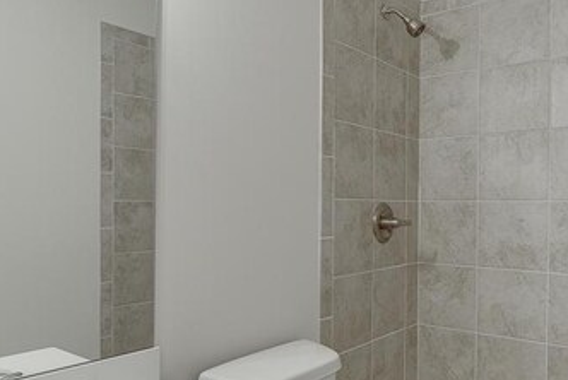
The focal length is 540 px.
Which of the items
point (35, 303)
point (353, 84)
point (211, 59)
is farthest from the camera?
point (353, 84)

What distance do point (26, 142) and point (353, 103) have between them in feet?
3.79

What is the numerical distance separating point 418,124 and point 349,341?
3.26ft

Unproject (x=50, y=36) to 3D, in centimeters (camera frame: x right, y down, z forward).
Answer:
(-48, -32, 114)

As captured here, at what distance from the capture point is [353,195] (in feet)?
6.33

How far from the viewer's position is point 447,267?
2.24 meters

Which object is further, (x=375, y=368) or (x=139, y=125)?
(x=375, y=368)

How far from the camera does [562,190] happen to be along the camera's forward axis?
1968mm

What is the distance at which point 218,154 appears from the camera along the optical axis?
1458 millimetres

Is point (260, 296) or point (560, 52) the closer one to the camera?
point (260, 296)

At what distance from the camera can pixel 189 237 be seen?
138cm

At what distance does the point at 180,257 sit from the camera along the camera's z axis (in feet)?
4.46

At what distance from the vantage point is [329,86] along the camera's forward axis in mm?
1822

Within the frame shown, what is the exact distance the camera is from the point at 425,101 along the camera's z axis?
2328mm

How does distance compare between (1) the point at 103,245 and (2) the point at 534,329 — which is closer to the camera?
(1) the point at 103,245

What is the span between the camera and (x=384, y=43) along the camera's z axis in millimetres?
2106

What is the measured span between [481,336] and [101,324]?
155 centimetres

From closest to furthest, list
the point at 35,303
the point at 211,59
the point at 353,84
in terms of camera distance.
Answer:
the point at 35,303 → the point at 211,59 → the point at 353,84

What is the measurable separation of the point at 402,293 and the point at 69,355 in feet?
4.72

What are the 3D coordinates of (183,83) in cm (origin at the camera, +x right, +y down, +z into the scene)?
(-25, -27, 137)

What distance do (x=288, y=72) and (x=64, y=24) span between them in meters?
0.70

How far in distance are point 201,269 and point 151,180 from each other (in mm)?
273

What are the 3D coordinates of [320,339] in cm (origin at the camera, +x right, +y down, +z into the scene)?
(12, 50, 177)
